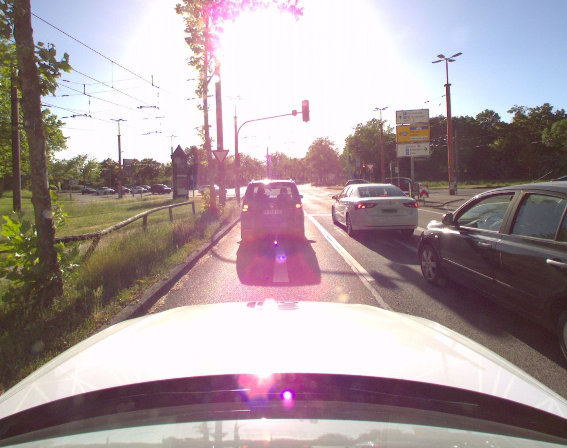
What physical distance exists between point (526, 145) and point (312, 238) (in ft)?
240

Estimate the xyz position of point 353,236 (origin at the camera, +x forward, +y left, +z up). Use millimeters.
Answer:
(9041, -1922, -315)

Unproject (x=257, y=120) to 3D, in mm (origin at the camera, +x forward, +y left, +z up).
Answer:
(17249, 1531, 5753)

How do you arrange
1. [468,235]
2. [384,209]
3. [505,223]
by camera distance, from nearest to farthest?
[505,223]
[468,235]
[384,209]

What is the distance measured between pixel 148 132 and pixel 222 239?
16.3m

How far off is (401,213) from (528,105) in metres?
73.4

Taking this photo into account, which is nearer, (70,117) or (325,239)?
(325,239)

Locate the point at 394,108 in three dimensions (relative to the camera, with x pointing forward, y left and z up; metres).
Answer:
(21.68, -7.70, 7.95)

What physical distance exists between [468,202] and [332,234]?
5.26 m

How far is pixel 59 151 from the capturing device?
27884 millimetres

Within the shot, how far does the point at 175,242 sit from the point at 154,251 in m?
0.84

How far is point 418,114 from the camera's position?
21.7m

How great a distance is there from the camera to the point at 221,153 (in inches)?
561

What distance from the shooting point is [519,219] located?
3.42m

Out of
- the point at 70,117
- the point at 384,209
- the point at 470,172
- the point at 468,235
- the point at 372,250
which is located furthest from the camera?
the point at 470,172

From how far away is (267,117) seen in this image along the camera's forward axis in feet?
56.1

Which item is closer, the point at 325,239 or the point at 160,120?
the point at 325,239

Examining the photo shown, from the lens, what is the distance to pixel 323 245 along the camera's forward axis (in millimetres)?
7895

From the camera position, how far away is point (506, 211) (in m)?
3.51

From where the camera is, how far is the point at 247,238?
8504 mm

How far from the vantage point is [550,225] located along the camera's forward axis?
339 centimetres

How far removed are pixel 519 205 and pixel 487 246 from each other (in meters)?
0.55

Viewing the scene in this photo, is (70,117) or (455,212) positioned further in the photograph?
(70,117)
